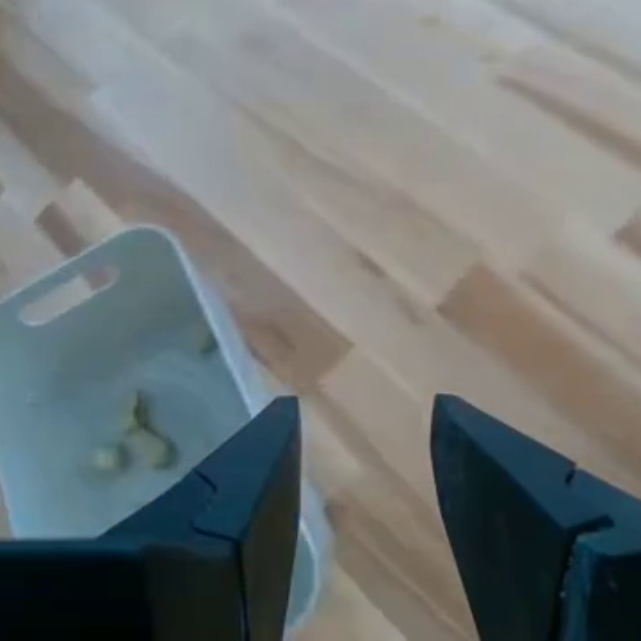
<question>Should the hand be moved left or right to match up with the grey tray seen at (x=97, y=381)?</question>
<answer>left</answer>
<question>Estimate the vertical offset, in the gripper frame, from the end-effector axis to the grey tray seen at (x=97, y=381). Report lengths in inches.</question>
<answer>down: 4.0</answer>
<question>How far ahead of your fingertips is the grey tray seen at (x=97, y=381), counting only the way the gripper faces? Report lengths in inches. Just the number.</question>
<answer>8.6</answer>
